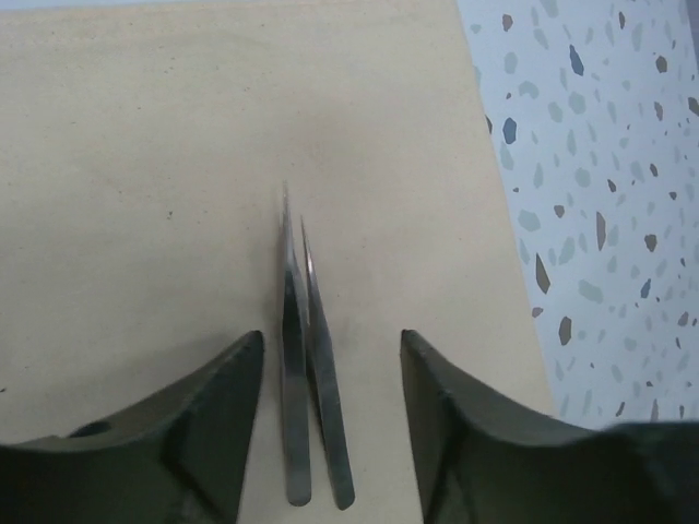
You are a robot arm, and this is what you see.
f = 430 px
[INFO] the point at x=518, y=374 z-depth: 253 millimeters
[INFO] closer to camera (the point at x=110, y=254 vs the point at x=402, y=114): The point at x=110, y=254
[INFO] viewer distance to the point at x=259, y=236: 170 millimeters
[INFO] lens-to-point at x=193, y=312 distance: 157 millimeters
[INFO] measured distance the point at x=110, y=254 to the point at x=402, y=114: 142 millimeters
[INFO] distance camera to the point at x=80, y=85: 138 millimeters
[INFO] the point at x=212, y=222 z distance from camera: 160 millimeters
